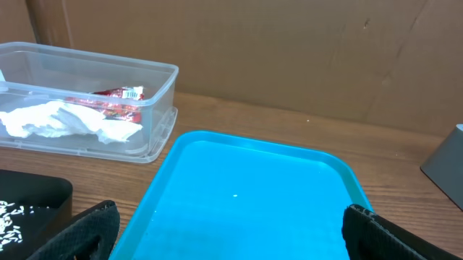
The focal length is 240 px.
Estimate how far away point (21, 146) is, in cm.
34.4
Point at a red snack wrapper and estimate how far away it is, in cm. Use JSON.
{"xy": [118, 111], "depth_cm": 31.9}
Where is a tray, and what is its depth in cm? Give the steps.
Position in the image: (248, 198)
Endpoints: (145, 195), (364, 195)
Span in the image = 364 - 145 = 219 px
Real span: about 30.9 cm
Depth = focal length * real span / span in the image = 240 * 30.9 / 219 = 33.9 cm
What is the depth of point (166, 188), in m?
0.319
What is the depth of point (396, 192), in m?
0.391
